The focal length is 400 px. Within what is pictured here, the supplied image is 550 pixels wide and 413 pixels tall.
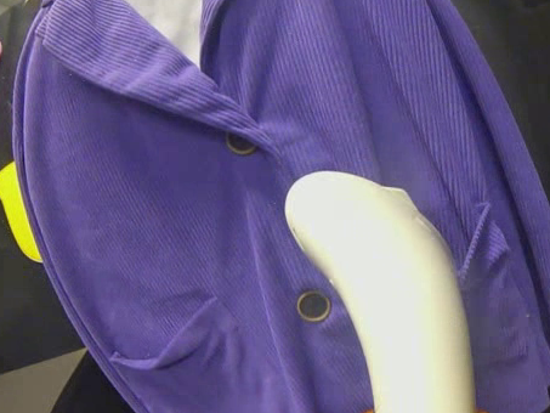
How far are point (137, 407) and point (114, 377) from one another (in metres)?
0.04

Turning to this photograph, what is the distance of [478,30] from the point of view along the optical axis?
2.520 feet

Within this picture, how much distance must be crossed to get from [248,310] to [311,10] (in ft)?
0.77

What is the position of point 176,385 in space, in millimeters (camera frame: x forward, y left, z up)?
(288, 92, -157)

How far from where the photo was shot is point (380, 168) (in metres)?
0.25

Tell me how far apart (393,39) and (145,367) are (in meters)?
0.32

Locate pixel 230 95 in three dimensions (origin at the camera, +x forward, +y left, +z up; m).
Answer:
(0.253, 0.034, 0.082)

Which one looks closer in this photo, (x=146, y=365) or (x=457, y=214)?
(x=457, y=214)

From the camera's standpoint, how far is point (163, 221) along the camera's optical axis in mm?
278

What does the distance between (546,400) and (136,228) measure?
368mm

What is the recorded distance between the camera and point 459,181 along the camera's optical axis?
23.2 cm

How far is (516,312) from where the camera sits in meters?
0.24

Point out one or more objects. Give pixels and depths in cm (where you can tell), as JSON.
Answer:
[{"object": "purple corduroy jacket", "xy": [266, 193], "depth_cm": 25.5}, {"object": "white garment steamer", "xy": [393, 327]}]

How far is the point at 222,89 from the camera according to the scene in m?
0.25

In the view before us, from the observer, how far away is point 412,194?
24.6 cm

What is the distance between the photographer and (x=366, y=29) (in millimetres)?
233

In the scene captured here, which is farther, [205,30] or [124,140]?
[124,140]
